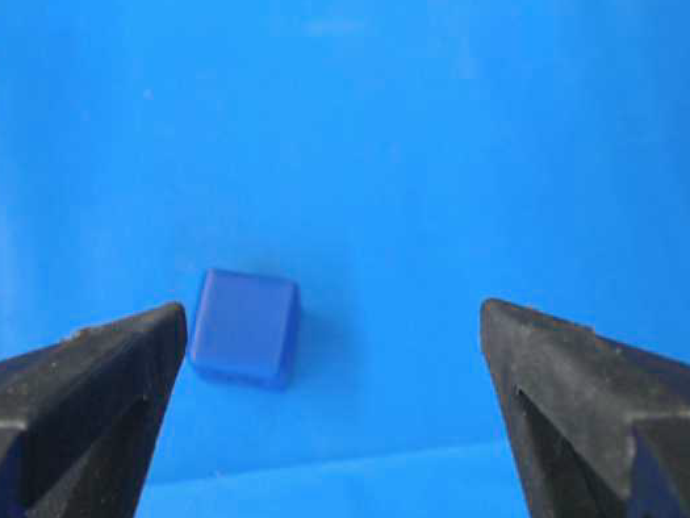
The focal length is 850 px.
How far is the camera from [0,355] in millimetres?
378

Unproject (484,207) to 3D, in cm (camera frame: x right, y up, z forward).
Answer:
(6.7, 2.5, 41.1)

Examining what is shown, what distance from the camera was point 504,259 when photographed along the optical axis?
15.88 inches

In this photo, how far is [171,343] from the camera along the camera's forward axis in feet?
0.48

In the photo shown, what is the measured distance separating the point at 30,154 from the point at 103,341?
316 millimetres

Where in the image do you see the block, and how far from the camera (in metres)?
(246, 326), 0.348 metres

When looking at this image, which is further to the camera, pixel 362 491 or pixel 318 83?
pixel 318 83

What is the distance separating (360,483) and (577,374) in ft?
0.89

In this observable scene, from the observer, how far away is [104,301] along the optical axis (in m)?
0.39

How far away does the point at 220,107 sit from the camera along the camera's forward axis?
1.386 feet

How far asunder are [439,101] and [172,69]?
0.441 ft

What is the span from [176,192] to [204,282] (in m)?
0.07

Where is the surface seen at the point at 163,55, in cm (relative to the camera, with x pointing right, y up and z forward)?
(-9.1, 10.2, 43.0)

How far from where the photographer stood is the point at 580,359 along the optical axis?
0.11 m

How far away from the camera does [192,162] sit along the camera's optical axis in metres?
0.41

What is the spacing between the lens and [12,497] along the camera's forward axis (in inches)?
3.49
